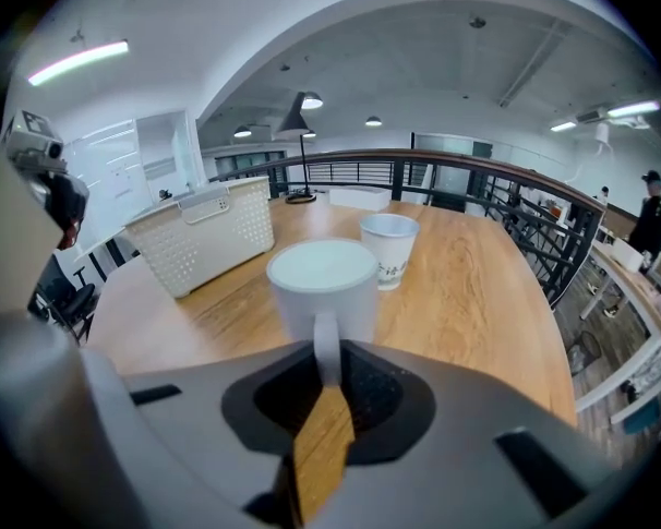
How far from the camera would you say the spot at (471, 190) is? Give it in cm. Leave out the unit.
396.0
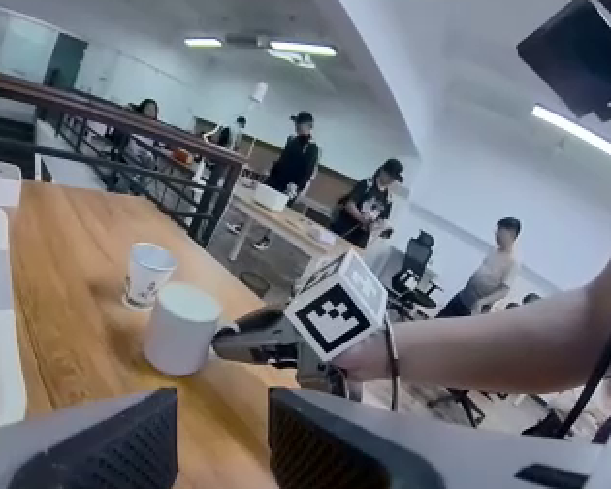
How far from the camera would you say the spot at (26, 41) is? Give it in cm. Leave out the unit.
301.3
